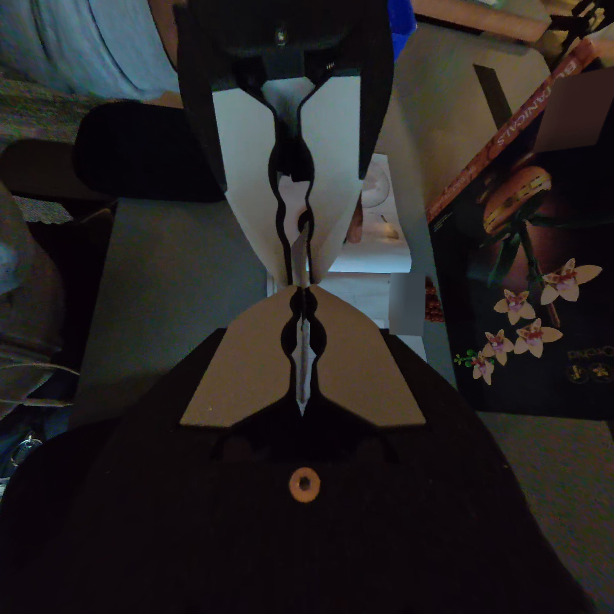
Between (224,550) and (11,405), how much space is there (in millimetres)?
305

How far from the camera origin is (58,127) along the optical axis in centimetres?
104.8

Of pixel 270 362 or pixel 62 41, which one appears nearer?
pixel 270 362

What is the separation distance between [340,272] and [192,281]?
6.37 inches

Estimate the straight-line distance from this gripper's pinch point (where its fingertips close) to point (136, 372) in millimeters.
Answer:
189

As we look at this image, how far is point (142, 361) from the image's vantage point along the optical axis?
0.772ft

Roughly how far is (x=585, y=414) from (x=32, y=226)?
592 millimetres

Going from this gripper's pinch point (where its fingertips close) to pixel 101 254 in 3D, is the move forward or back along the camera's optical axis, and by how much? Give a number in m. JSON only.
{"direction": "forward", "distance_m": 0.184}

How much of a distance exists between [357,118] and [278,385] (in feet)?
0.378

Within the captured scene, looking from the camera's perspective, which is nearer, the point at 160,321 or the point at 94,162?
the point at 160,321

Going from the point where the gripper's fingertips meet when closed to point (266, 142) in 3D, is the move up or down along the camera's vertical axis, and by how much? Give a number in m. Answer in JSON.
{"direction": "up", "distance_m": 0.063}

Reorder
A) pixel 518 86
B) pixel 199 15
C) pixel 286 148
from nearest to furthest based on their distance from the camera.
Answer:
1. pixel 199 15
2. pixel 286 148
3. pixel 518 86

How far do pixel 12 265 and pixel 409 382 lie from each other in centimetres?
26.8

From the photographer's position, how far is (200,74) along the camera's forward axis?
11.0cm

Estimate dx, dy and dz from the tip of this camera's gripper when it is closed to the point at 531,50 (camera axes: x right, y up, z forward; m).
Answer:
(0.489, 0.546, 0.415)

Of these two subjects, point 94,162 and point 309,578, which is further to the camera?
point 94,162

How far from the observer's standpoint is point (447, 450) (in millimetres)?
59

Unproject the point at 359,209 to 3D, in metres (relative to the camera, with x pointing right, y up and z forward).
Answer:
(0.050, 0.092, 0.243)

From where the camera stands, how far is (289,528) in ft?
0.144

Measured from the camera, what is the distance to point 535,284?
0.671ft

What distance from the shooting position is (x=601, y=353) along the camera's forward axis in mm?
163

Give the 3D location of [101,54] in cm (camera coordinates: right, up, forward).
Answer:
(-16.0, 19.7, 20.0)

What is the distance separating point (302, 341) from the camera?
0.503ft

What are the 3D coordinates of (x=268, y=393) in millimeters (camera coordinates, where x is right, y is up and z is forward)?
(-11, -24, 71)

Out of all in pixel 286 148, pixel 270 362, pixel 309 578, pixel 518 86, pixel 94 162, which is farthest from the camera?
pixel 518 86

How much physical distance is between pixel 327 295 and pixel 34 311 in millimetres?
284

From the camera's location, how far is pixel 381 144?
38.4 cm
